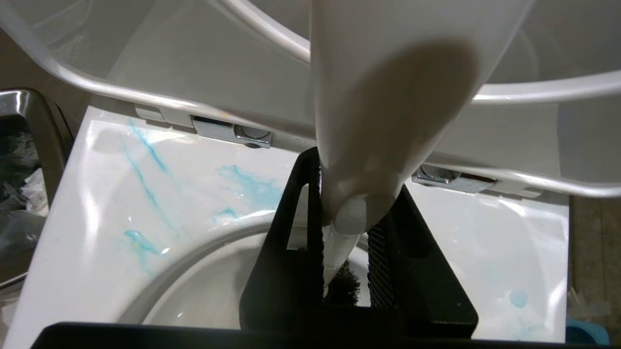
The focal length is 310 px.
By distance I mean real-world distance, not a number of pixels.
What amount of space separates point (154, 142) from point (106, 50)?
85 millimetres

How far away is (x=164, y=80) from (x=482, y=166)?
0.730 ft

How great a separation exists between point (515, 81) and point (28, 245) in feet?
1.71

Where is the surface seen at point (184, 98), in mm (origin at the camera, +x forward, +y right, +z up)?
(207, -83, 49)

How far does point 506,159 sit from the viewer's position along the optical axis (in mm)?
214

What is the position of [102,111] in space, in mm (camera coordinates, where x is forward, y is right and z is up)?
(245, -164, 48)

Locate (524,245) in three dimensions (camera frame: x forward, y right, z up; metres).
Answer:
(0.259, 0.179, -0.062)

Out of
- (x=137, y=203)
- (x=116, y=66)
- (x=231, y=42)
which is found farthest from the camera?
(x=137, y=203)

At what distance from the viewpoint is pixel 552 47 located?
139 millimetres

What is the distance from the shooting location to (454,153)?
21.7 cm

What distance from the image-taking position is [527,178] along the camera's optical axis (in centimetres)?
23.1

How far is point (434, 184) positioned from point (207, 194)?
18.2 cm

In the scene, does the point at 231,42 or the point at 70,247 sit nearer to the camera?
the point at 231,42

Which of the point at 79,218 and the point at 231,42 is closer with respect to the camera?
the point at 231,42

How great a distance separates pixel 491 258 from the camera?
9.98 inches

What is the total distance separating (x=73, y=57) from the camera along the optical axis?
0.606 feet

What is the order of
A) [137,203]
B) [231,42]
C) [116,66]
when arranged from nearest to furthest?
1. [231,42]
2. [116,66]
3. [137,203]

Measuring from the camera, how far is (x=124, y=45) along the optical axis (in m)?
0.16

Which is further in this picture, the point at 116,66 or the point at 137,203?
the point at 137,203

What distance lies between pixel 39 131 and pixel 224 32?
368 millimetres

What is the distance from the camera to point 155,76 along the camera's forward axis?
18.8cm

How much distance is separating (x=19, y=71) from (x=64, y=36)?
477mm

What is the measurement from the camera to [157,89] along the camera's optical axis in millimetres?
201
